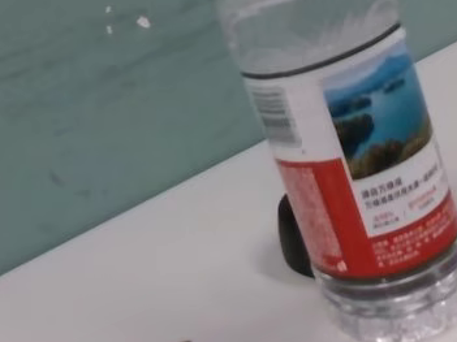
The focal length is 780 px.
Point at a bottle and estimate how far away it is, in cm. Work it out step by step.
Position in the image: (307, 7)
Endpoints: (260, 117), (413, 66)
Size in pixels = √((413 - 260)² + (117 - 66)²) = 161 px
Physical size ≈ 5.8 cm
Distance from the camera = focal length · physical size / size in pixels = 780 · 5.8 / 161 = 28.1 cm
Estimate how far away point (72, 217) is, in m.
0.571
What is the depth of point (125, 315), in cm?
43.5
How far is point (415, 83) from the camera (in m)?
0.290
